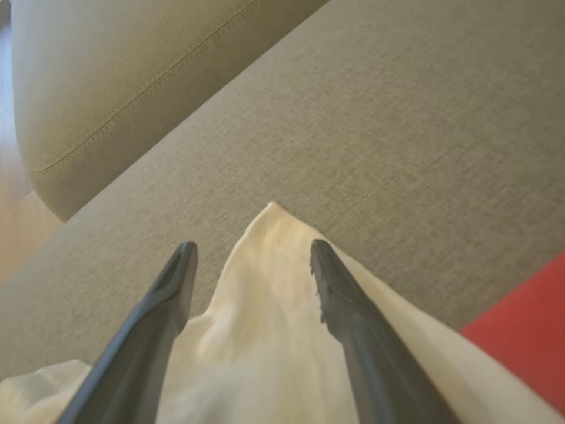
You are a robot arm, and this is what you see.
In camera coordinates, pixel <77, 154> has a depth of 12 in.
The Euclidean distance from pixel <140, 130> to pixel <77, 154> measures 3 in.
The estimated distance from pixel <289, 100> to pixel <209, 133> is 2 in.
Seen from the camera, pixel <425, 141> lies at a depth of 5 in.
